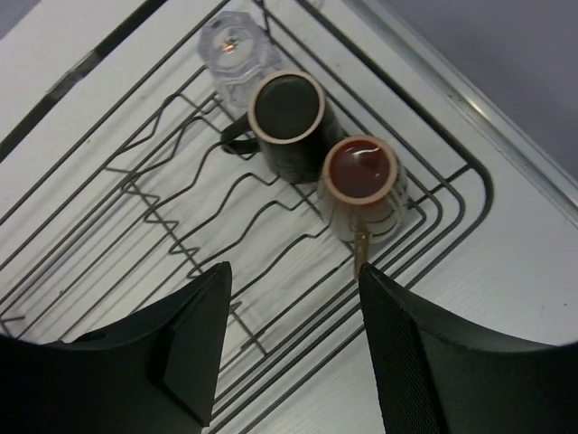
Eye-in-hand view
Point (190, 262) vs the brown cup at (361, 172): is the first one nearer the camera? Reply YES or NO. NO
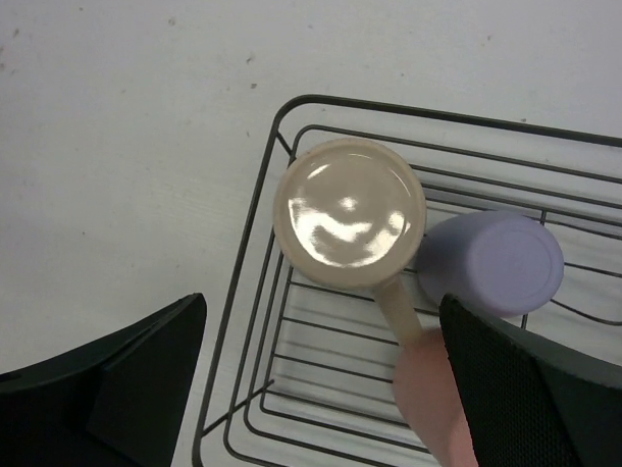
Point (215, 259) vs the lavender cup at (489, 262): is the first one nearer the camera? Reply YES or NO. NO
